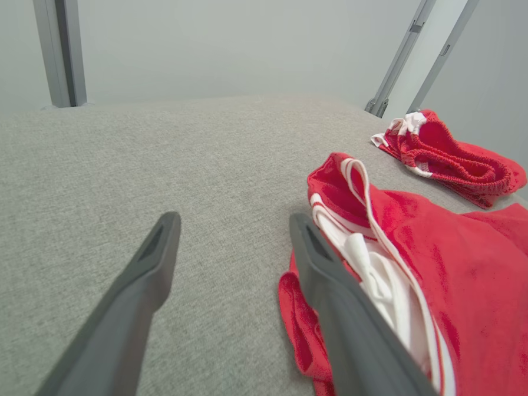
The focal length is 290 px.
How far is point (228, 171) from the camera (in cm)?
24.2
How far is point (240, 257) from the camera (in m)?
0.175
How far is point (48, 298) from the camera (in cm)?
13.4
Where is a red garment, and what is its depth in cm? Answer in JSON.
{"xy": [449, 157], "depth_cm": 31.0}
